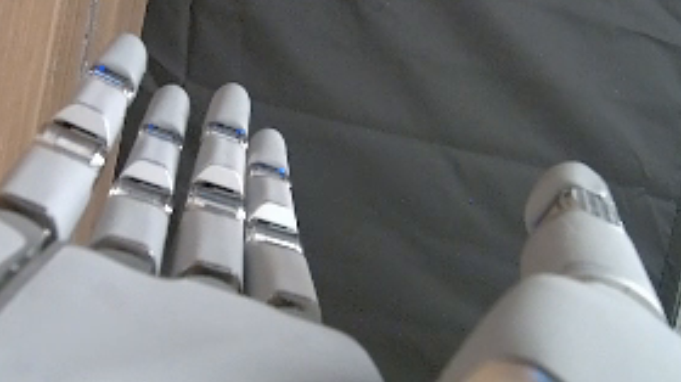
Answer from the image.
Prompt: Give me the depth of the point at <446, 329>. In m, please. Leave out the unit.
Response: 0.776

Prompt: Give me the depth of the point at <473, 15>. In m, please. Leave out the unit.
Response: 0.733

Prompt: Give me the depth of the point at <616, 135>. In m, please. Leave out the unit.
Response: 0.819

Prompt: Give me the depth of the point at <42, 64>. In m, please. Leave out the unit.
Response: 0.275

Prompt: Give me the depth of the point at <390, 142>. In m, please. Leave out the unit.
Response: 0.721

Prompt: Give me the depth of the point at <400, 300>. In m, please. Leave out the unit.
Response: 0.752

